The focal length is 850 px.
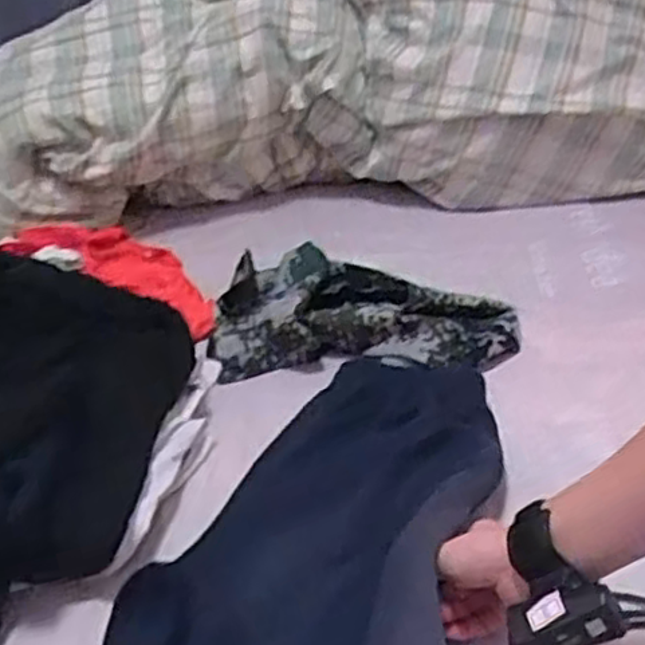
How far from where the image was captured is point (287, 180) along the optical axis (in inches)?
55.04

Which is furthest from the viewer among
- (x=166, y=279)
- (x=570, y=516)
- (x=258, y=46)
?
(x=258, y=46)

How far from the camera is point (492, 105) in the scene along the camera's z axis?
3.848 feet

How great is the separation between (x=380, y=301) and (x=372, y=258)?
0.660 ft

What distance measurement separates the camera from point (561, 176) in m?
1.22

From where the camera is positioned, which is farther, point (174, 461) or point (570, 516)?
point (174, 461)

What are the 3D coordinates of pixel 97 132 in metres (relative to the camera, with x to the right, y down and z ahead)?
(-0.316, -0.270, 1.234)

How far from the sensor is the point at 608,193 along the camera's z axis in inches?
48.56

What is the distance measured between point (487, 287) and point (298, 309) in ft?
0.85

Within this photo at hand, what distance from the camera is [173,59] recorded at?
4.173 ft

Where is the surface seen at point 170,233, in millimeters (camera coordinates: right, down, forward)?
(-226, -134, 1309)

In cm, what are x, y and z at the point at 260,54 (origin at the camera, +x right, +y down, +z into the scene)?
(-8.8, -38.8, 124.3)

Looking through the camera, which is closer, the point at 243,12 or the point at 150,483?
the point at 150,483

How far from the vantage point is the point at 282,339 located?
0.97m

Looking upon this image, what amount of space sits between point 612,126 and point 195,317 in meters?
0.63

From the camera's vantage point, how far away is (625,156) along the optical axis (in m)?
1.20

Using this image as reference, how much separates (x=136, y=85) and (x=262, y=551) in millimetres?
775

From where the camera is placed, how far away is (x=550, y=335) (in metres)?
0.96

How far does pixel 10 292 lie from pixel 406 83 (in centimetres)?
65.3

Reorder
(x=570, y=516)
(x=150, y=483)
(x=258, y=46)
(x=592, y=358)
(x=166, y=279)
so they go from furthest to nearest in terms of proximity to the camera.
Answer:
(x=258, y=46) > (x=166, y=279) > (x=592, y=358) > (x=150, y=483) > (x=570, y=516)

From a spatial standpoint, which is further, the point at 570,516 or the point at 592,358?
the point at 592,358

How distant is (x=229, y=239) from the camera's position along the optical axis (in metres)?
1.27

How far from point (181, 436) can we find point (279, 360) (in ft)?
0.55
